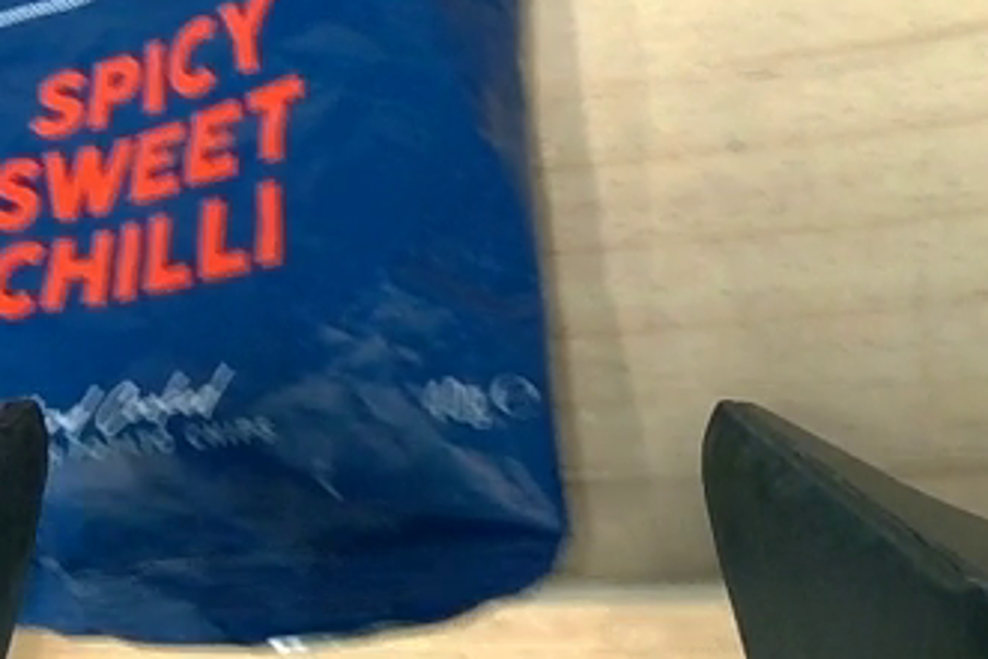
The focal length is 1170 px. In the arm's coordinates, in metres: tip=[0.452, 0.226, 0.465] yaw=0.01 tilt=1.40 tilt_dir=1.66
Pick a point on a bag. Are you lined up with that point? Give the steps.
Bag: pixel (207, 204)
Spot straight below the gripper: (372, 433)
Error right in the picture ≈ -0.025 m
Error up in the picture ≈ 0.038 m
Picture right, in the arm's axes = (cos(yaw), sin(yaw)) = (cos(0.01), sin(0.01)) = (1.000, 0.010)
Picture up, in the arm's axes = (-sin(yaw), cos(yaw)) = (-0.010, 1.000)
Move = error right × picture right + error up × picture up = -0.025 × (1.000, 0.010) + 0.038 × (-0.010, 1.000) = (-0.025, 0.038) m
Target = tip + move = (0.452, 0.226) + (-0.025, 0.038) = (0.427, 0.264) m
Length of the move = √((-0.025)² + 0.038²) = 0.045 m
Lined up (within 0.02 m)? 0.045 ≥ 0.02, so no
